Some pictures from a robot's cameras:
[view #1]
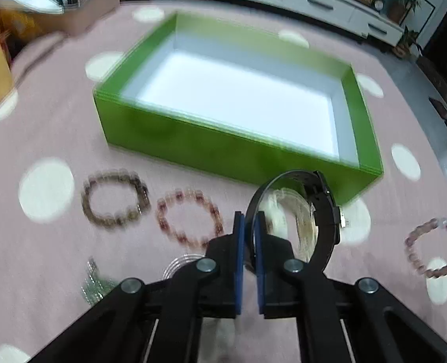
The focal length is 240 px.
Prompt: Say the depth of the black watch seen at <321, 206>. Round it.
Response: Approx. 13 centimetres

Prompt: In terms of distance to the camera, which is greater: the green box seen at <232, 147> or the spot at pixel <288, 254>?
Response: The green box seen at <232, 147>

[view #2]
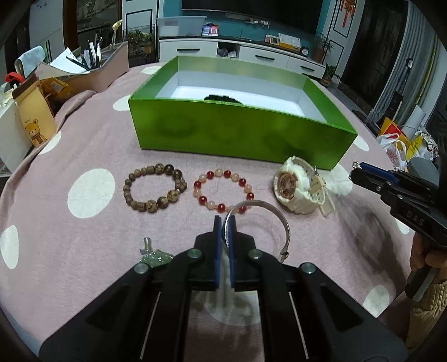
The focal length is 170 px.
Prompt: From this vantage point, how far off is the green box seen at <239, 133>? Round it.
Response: Approx. 18 centimetres

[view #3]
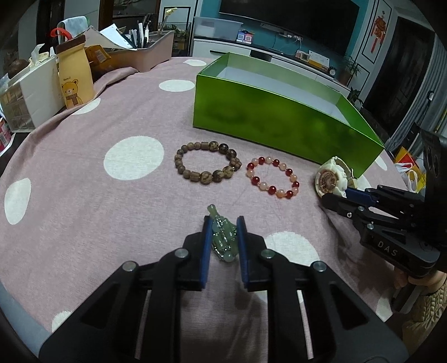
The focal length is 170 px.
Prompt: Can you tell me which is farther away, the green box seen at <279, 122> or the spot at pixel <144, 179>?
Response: The green box seen at <279, 122>

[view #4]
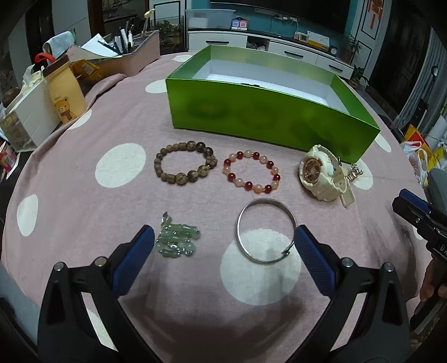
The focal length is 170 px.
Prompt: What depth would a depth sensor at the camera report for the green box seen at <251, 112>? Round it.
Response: Approx. 18 centimetres

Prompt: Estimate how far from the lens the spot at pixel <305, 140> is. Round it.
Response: Approx. 20 centimetres

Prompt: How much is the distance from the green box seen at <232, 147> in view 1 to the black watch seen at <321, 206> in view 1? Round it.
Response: Approx. 9 centimetres

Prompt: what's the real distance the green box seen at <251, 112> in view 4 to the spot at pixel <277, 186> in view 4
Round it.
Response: Approx. 9 centimetres

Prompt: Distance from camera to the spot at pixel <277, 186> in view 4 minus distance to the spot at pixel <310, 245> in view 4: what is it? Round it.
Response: Approx. 9 centimetres

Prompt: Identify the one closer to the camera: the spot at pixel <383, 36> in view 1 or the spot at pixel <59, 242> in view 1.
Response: The spot at pixel <59, 242> in view 1

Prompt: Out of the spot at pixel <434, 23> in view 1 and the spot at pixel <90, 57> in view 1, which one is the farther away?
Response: The spot at pixel <434, 23> in view 1

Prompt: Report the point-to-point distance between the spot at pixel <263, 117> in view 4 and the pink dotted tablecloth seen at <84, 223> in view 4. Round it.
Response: Approx. 23 centimetres

